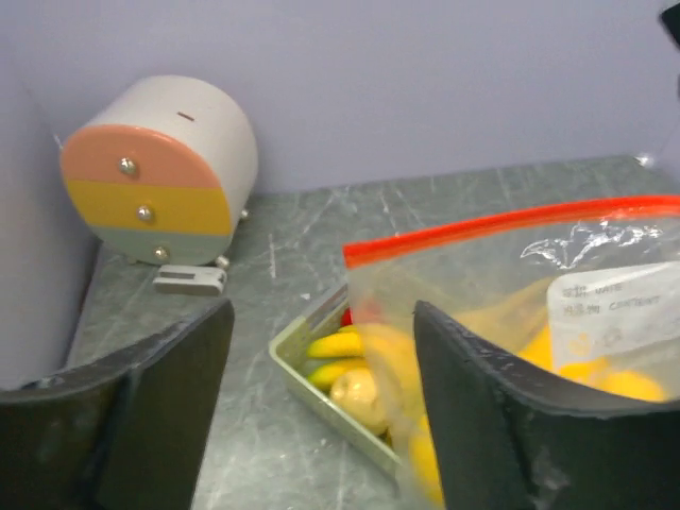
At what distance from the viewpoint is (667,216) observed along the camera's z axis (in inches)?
8.68

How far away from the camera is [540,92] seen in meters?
0.77

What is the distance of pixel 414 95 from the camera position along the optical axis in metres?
0.73

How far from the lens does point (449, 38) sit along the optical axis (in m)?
0.67

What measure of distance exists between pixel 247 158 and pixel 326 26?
23.2 centimetres

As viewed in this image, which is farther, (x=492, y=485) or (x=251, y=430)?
(x=251, y=430)

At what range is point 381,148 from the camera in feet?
2.62

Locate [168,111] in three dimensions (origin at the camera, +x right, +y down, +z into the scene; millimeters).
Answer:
(-220, -190, 534)

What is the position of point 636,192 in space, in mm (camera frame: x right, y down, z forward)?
(601, -131, 829)

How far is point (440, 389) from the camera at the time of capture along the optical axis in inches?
4.02

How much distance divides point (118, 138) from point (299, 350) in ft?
1.11

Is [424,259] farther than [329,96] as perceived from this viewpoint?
No

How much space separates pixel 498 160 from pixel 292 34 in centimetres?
50.0

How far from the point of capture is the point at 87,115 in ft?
2.12

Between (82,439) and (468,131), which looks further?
(468,131)

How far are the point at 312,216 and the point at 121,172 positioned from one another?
1.101ft

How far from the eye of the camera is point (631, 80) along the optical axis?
79.2cm
